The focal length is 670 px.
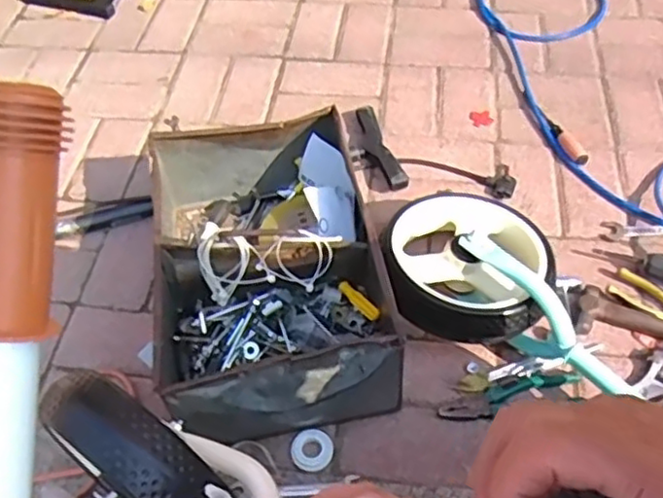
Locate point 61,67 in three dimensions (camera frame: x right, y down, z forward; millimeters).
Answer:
(-510, -343, 1268)

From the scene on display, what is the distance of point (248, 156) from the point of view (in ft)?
3.328

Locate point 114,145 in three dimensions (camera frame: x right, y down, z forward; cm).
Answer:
(-37.3, -17.8, 115.3)

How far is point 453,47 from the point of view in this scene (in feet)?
4.254

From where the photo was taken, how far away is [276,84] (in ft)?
4.094

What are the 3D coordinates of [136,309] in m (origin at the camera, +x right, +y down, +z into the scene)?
(-0.275, 0.086, 0.947)

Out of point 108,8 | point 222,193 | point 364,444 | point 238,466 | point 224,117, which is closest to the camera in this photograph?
point 238,466

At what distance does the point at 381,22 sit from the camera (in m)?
1.332

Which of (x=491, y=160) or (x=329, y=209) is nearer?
(x=329, y=209)

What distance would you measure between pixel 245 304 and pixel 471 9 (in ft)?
2.761

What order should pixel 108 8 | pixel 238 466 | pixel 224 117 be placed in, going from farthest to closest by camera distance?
pixel 108 8 > pixel 224 117 > pixel 238 466

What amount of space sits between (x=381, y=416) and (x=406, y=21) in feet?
2.744

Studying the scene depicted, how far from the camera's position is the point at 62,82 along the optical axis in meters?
1.235

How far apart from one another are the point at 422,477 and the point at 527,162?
0.564m

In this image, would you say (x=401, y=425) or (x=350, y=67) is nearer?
(x=401, y=425)

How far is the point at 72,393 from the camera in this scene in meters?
0.621

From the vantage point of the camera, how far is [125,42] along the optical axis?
1315 mm

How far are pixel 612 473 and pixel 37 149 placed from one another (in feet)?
0.790

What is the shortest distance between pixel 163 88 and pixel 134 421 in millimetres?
788

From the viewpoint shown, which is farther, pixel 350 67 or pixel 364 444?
pixel 350 67

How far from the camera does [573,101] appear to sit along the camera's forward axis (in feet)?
3.891

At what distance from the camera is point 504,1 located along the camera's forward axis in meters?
1.378

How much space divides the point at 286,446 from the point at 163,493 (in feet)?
0.867
